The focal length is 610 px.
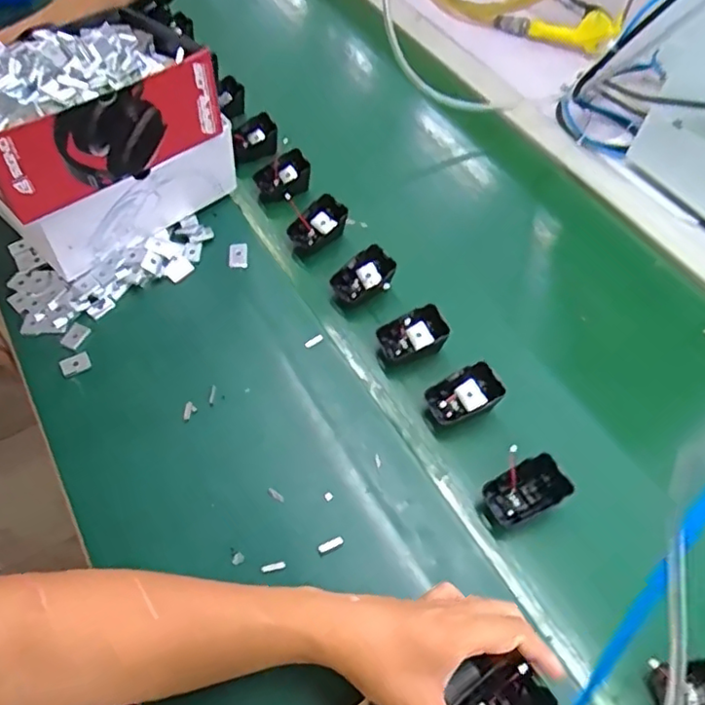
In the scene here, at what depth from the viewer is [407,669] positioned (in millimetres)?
407

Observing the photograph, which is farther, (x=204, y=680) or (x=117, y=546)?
(x=117, y=546)

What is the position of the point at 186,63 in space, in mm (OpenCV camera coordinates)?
(-164, -282, 599)

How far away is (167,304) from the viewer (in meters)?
0.662

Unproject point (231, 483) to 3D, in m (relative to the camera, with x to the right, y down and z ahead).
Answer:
(-0.113, 0.122, 0.556)

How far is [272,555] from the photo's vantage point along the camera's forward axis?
1.686 feet

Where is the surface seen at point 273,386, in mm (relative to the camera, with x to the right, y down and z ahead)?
(-80, 34, 605)

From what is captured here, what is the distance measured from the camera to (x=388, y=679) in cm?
40.6

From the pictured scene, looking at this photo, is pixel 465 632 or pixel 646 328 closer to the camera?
pixel 465 632

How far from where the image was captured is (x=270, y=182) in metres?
0.760

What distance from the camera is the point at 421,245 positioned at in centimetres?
92.8

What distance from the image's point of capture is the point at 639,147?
78.9 centimetres

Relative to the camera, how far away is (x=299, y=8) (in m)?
1.049

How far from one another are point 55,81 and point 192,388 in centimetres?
32.0

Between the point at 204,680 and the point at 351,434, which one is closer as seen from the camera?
the point at 204,680

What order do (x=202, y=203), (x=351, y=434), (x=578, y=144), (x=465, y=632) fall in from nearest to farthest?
(x=465, y=632), (x=351, y=434), (x=202, y=203), (x=578, y=144)

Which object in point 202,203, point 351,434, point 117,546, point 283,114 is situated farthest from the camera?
point 283,114

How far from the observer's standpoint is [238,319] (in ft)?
2.114

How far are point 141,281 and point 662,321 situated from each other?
59.4 centimetres

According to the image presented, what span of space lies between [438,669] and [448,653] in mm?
12

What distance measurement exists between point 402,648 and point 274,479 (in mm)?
199

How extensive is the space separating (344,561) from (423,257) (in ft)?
1.745

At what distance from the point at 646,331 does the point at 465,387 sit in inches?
11.05
